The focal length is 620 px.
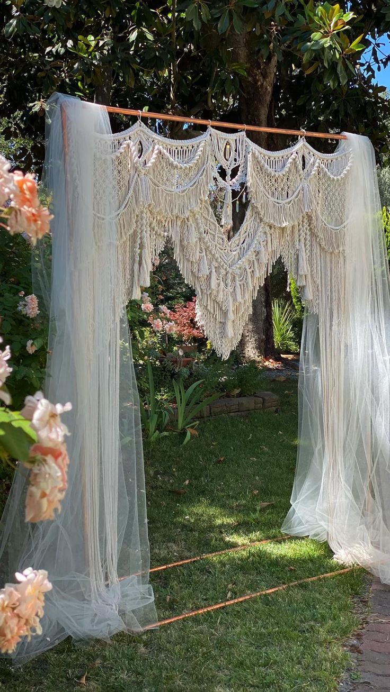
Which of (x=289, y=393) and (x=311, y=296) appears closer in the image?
(x=311, y=296)

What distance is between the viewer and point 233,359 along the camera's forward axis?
739cm

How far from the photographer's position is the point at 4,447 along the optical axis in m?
1.30

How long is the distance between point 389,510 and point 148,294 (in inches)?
98.3

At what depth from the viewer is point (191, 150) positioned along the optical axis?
9.23ft

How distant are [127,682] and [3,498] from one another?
1.39 metres

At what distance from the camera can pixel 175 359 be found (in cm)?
669

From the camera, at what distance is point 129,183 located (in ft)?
8.78

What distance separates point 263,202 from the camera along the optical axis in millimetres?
2990

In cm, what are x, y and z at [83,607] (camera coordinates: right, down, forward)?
(-47, 110, 262)

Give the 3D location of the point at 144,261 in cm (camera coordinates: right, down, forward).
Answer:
(-22, -37, 273)

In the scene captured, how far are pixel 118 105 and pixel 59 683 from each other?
597 centimetres

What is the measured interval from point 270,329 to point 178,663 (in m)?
6.53

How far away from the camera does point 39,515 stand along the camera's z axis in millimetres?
1246

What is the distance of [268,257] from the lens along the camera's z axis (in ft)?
10.1

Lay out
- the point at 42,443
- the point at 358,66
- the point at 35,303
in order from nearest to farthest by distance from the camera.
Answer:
the point at 42,443 < the point at 35,303 < the point at 358,66

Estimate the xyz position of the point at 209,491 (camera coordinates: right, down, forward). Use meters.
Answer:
(0.11, 1.06, 4.55)

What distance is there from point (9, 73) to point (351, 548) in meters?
5.22

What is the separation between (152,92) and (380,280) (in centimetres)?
399

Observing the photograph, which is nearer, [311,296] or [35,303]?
[35,303]

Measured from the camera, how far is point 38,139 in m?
7.04

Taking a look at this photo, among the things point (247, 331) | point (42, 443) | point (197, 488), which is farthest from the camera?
point (247, 331)
